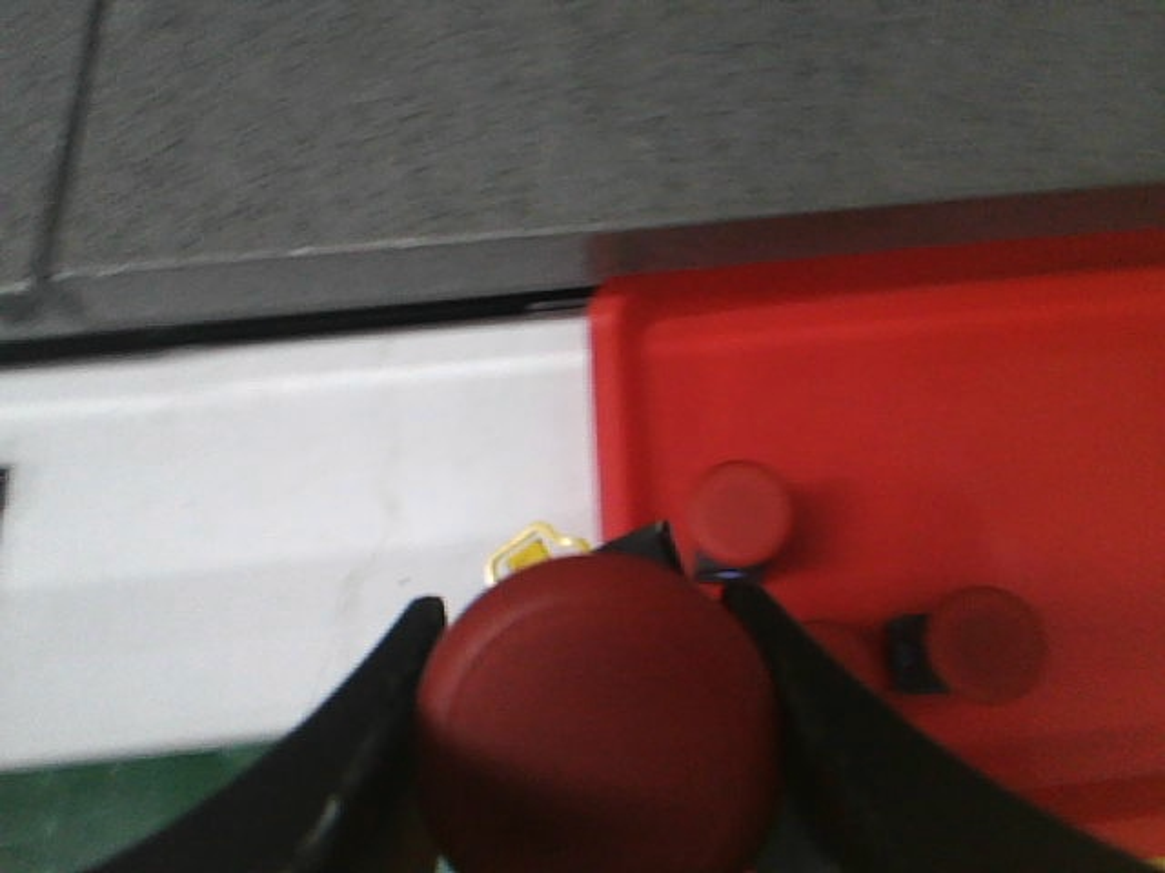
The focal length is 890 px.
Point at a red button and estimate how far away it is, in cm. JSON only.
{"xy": [596, 719], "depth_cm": 8.0}
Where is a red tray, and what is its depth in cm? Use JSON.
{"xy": [956, 404], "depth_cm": 38.8}
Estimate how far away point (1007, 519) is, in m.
0.372
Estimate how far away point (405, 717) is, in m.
0.085
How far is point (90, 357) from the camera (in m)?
0.433
